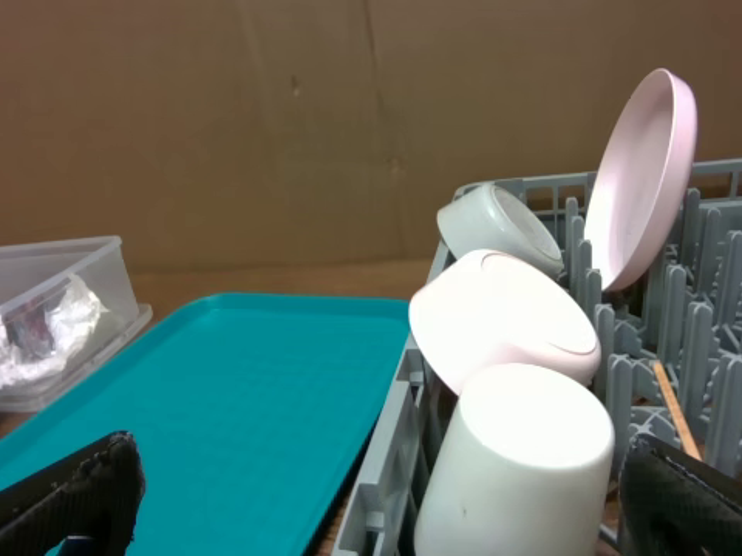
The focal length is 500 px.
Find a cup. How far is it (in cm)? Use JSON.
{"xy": [515, 494], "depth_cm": 16.5}
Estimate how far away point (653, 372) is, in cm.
34.3
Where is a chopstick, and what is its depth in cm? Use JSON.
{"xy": [680, 423], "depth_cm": 30.6}
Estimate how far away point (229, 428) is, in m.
0.40
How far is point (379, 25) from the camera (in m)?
0.54
